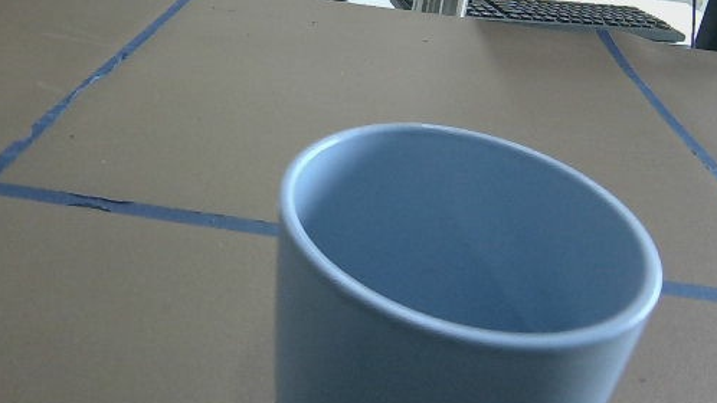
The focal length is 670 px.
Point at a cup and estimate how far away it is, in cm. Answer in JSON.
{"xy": [470, 290], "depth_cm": 18.4}
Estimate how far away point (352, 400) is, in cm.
12.1
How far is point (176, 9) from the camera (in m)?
0.595
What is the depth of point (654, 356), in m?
0.259
